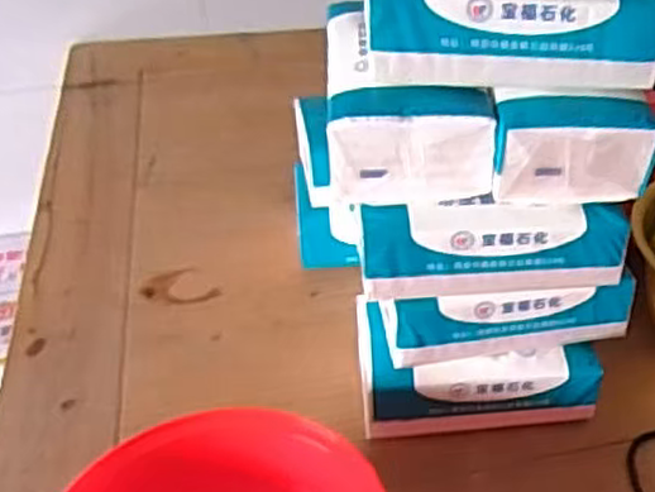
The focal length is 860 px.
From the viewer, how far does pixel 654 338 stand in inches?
25.74

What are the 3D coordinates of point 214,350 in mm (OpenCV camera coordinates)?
(-80, 78, 664)

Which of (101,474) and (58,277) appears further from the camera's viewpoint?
(58,277)

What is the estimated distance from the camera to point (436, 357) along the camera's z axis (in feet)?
1.782

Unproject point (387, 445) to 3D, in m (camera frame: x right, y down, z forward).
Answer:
(0.041, 0.134, 0.575)

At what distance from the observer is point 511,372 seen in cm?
55.1

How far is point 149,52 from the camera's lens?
1.047m

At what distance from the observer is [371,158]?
47.3 cm

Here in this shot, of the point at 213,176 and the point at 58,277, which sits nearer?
the point at 58,277

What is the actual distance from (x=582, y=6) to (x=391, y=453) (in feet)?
1.009

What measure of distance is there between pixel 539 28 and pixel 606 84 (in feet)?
0.168

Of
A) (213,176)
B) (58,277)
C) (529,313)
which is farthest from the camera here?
(213,176)

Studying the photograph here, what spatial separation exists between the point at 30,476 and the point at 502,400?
304mm

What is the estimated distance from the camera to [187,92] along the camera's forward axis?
0.973 meters

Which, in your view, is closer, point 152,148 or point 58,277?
point 58,277

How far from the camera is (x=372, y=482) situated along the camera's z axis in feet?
1.518

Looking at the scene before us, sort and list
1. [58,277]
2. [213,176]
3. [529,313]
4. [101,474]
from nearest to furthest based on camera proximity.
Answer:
[101,474] → [529,313] → [58,277] → [213,176]

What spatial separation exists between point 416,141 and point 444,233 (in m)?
0.055

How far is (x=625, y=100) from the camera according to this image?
45.7cm

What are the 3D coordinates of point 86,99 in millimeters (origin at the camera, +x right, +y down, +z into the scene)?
(-241, -151, 968)

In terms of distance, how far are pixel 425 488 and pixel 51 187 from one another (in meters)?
0.479

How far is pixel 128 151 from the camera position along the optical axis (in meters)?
0.888

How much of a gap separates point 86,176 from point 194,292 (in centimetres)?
20.7
